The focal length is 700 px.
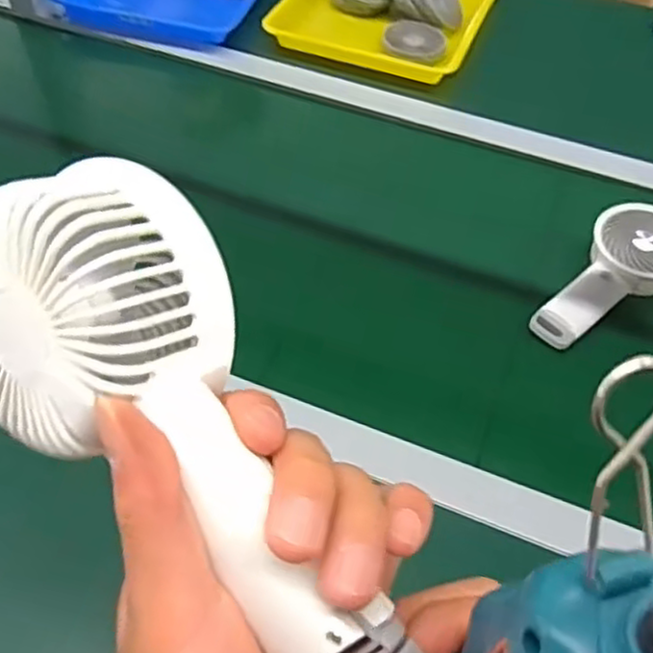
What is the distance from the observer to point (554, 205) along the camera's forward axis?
73.4 centimetres

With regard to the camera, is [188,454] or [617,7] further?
[617,7]

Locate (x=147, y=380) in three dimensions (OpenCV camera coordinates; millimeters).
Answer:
(-49, 15, 191)

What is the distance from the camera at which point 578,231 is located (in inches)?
28.70

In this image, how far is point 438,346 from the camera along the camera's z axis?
0.586 metres

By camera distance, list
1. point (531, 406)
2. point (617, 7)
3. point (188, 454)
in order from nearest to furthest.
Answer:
point (188, 454)
point (531, 406)
point (617, 7)

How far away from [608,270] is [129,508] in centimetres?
56.1

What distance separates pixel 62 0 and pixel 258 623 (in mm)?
948

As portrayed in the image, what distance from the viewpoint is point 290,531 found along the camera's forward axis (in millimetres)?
166

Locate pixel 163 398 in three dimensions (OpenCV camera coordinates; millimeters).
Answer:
(-45, 20, 191)

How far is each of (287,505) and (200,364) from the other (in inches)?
2.03

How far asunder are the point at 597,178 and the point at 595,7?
1.321 ft

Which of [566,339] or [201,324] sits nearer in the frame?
[201,324]

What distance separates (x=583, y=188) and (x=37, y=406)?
0.659 m

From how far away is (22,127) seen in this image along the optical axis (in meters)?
1.058

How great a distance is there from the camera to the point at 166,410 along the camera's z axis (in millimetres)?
190

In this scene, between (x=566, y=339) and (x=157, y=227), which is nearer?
(x=157, y=227)

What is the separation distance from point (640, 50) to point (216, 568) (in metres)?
0.991

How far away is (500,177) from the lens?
74.2 cm

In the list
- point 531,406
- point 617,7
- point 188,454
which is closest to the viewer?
point 188,454

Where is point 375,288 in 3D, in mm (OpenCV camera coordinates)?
(41, -30, 597)

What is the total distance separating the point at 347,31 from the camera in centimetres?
91.5

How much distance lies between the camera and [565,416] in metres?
0.568
